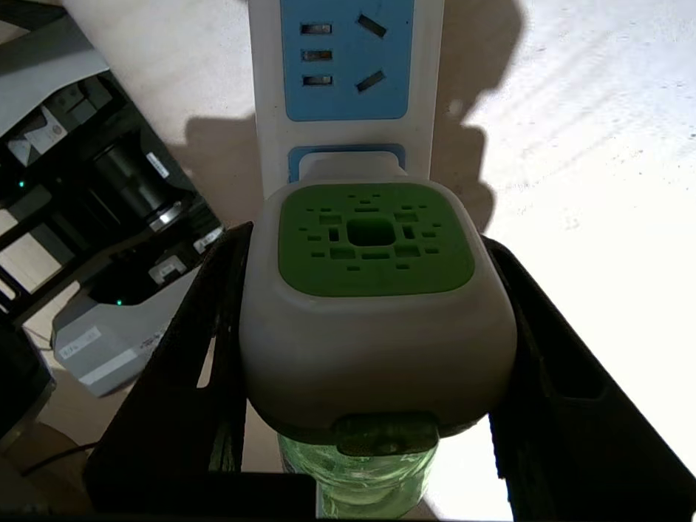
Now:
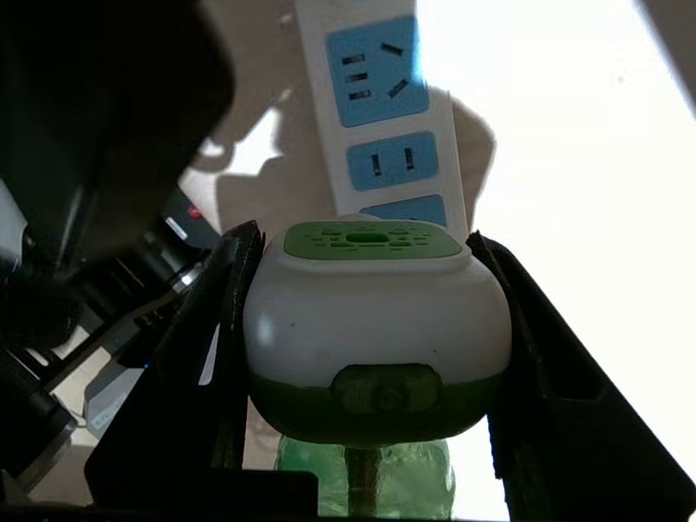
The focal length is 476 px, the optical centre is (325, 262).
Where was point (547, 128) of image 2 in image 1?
[611, 180]
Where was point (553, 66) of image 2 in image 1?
[633, 114]
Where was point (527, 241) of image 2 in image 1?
[565, 291]
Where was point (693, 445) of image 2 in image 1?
hidden
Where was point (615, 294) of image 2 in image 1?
[639, 349]
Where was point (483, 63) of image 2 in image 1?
[558, 102]
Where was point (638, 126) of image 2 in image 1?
out of view
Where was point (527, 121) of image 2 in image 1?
[592, 171]
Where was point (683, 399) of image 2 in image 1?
[680, 446]
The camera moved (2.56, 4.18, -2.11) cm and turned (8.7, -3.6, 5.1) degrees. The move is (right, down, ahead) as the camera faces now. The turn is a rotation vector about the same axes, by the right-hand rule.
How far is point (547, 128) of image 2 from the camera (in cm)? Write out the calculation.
Match in image 1: (611, 180)
Lens distortion: small
Without the rotation = (611, 180) rotated by (-8.7, 3.6, -5.1) degrees = (642, 224)
Shift in y = 224 − 128 = 96 px
Pixels from centre = 224 − 262 = -38 px
Depth = (focal length × move down − pixels from centre × move ahead) / shift = (476 × 4.18 − (-38) × (-2.11)) / 96 = (1989.68 − 80.18) / 96 = 1909.5 / 96 = 19.9 cm
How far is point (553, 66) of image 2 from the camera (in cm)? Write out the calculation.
Match in image 1: (633, 114)
Lens distortion: small
Without the rotation = (633, 114) rotated by (-8.7, 3.6, -5.1) degrees = (652, 158)
Shift in x = 652 − 553 = 99 px
Pixels from centre = 652 − 325 = 327 px
Depth = (focal length × move right − pixels from centre × move ahead) / shift = (476 × 2.56 − 327 × (-2.11)) / 99 = (1218.56 − (-689.97)) / 99 = 1908.53 / 99 = 19.3 cm
